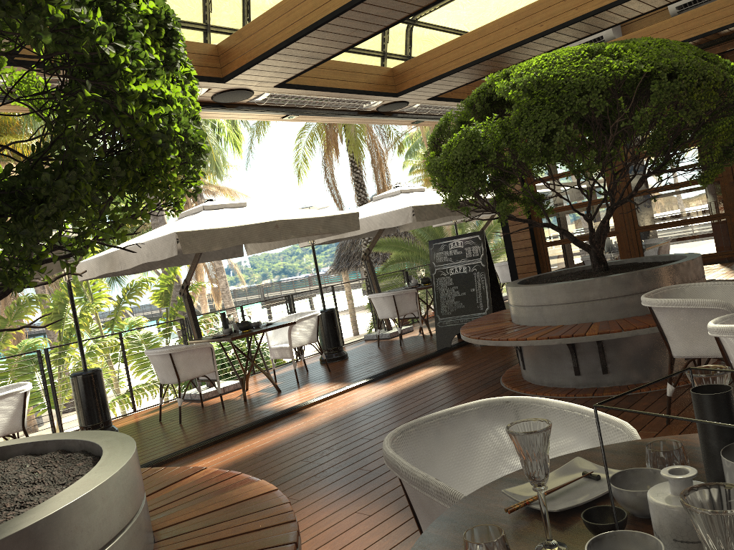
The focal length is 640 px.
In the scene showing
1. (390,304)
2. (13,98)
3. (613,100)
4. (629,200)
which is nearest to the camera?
(13,98)

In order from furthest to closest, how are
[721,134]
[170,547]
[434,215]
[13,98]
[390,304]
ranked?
[390,304] → [434,215] → [721,134] → [13,98] → [170,547]

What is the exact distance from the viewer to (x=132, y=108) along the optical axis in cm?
152

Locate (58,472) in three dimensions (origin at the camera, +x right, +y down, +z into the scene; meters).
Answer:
(-1.03, 0.70, 2.13)

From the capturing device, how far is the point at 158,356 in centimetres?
653

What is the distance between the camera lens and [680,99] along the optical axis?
417cm

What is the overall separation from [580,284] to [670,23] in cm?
386

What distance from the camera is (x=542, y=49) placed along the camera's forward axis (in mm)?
6095

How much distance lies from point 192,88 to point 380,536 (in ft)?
7.20

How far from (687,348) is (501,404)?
209 centimetres

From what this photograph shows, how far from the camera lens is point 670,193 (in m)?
7.74

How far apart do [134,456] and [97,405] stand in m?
4.83

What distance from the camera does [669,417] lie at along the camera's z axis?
0.94m

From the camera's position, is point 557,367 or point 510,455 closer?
point 510,455

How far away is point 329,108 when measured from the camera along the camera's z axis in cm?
667

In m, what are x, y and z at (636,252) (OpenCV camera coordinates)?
(3.43, -0.13, 8.09)

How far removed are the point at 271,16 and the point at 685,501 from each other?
4654 mm

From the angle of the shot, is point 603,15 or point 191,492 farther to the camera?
point 603,15

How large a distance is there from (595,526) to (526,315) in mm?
4259

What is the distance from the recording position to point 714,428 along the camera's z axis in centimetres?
105

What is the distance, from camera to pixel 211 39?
17.7ft

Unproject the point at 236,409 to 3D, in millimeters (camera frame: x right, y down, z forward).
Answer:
(-1374, 1547, 6711)

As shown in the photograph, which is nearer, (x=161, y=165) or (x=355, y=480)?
(x=161, y=165)
